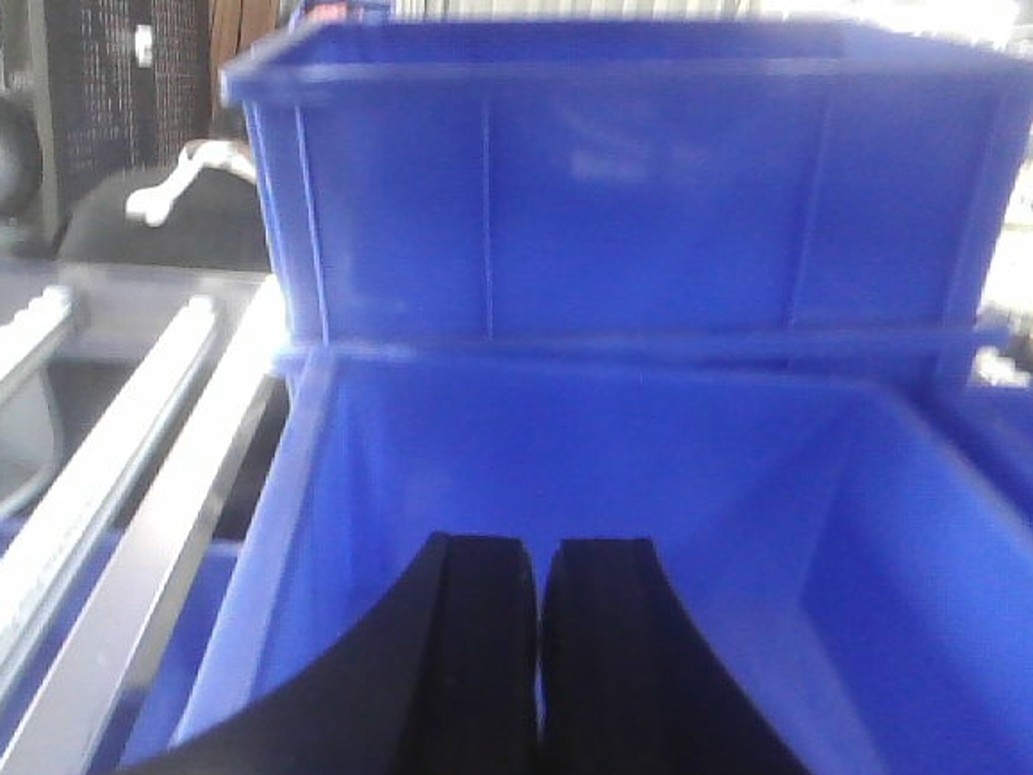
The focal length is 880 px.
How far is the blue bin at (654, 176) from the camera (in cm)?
50.0
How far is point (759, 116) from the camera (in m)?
0.480
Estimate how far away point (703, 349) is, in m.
0.537
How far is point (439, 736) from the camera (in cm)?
7.9
